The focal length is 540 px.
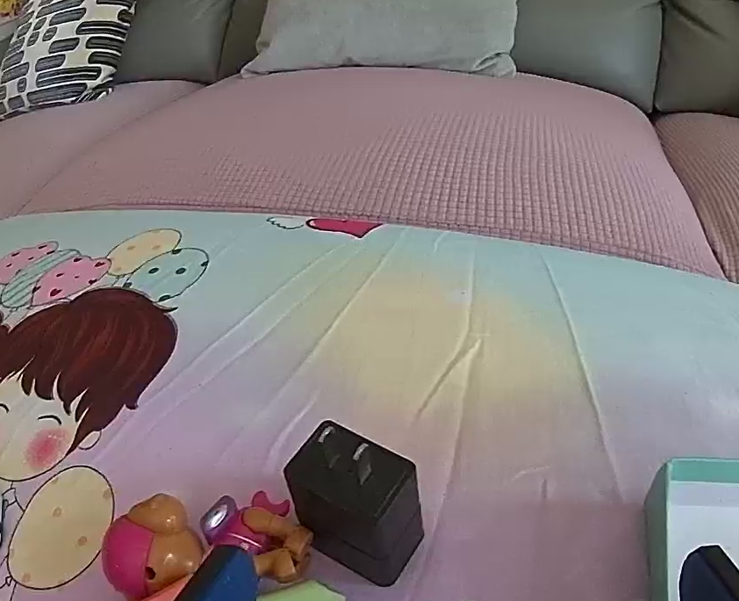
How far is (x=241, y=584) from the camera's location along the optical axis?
0.100 metres

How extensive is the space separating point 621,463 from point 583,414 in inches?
1.23

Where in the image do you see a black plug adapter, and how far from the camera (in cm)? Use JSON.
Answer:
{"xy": [354, 500], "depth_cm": 15.6}

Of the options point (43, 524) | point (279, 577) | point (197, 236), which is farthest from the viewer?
point (197, 236)

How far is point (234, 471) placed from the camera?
0.220 meters

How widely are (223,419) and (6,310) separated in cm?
22.3

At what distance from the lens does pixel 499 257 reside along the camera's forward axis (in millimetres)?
337

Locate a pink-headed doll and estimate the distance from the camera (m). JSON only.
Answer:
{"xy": [152, 553], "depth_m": 0.160}

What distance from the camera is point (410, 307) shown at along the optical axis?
296 mm

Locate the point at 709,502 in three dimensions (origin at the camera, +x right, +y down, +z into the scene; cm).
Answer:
(13.6, 7.8, 17.4)

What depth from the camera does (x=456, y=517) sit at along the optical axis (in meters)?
0.196

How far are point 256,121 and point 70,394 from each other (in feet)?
1.345

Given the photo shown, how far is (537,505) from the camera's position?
7.69 inches

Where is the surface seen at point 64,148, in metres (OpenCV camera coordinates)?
(-0.467, -0.247, 0.706)

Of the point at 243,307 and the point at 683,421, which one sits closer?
the point at 683,421

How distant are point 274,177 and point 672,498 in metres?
0.402

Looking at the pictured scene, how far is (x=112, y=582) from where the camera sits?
156mm

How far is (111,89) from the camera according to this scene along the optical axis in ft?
3.030

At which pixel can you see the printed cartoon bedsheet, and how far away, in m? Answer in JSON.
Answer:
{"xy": [512, 394], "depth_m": 0.242}

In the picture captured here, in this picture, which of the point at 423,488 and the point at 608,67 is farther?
the point at 608,67
